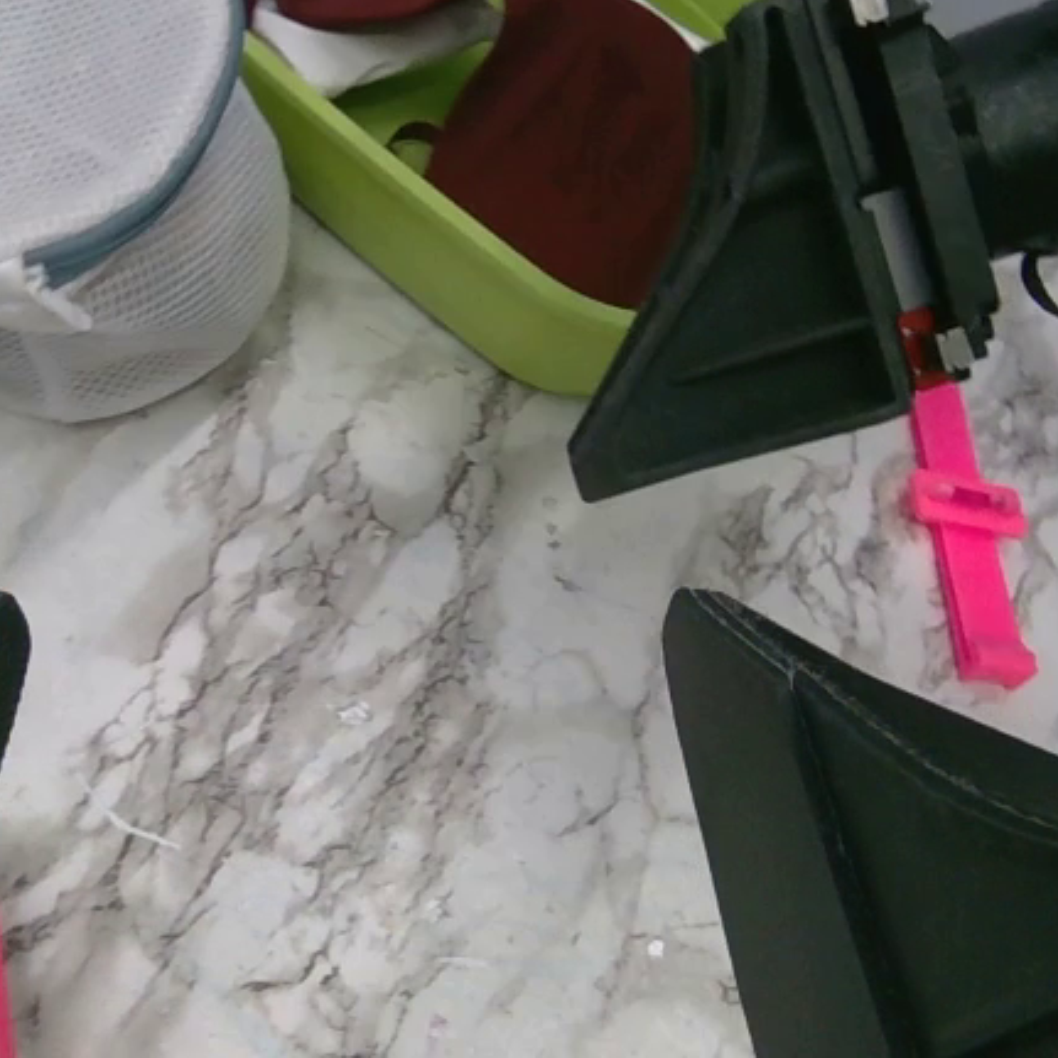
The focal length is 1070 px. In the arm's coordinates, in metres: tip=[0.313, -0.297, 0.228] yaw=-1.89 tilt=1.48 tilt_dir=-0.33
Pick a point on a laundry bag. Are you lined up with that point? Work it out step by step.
Laundry bag: at (8, 126)
Where the gripper would land if it went straight down: (246, 934)
Error right in the image ≈ -0.094 m
Error up in the image ≈ 0.202 m
Image right, in the arm's axes = (cos(yaw), sin(yaw)) = (cos(-1.89), sin(-1.89)) = (-0.314, -0.949)
Image up, in the arm's axes = (-sin(yaw), cos(yaw)) = (0.949, -0.314)
Move = error right × image right + error up × image up = -0.094 × (-0.314, -0.949) + 0.202 × (0.949, -0.314) = (0.221, 0.026) m
Goal = tip + move = (0.313, -0.297) + (0.221, 0.026) = (0.534, -0.271) m
Length of the move = √(0.221² + 0.026²) = 0.223 m
Lined up (within 0.02 m)? 0.223 ≥ 0.02, so no
